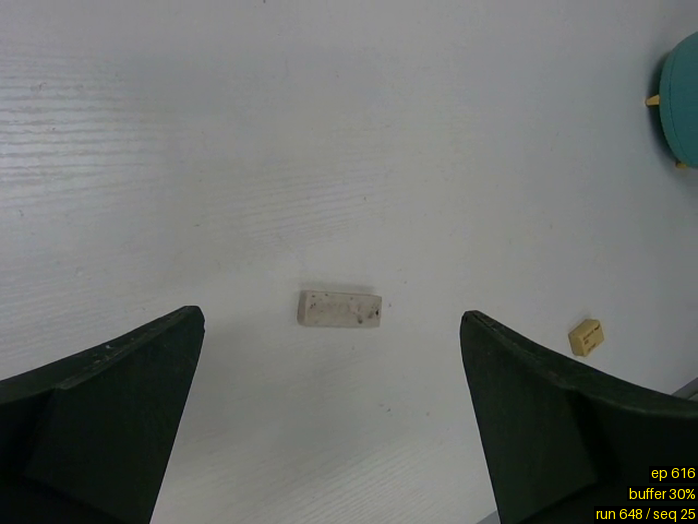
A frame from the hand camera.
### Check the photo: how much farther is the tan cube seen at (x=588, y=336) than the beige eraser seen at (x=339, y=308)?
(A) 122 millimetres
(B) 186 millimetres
A

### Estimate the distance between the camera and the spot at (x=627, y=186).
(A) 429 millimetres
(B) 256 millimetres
A

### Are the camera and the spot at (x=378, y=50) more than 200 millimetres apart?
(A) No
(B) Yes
B

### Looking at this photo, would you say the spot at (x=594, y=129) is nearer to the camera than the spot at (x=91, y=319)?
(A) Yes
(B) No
B

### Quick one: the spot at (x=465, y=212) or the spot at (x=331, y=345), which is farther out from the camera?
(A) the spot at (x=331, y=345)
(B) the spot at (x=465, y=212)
B

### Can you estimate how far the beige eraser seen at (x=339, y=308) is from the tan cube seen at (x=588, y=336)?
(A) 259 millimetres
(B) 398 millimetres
A

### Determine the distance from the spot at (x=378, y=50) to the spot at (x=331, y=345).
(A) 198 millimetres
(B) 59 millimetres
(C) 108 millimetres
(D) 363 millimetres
A

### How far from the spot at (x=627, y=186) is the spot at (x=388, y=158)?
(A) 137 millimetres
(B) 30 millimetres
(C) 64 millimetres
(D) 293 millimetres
D

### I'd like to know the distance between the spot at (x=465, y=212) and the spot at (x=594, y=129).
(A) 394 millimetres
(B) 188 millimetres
B

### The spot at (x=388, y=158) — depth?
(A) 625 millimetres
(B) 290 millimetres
B

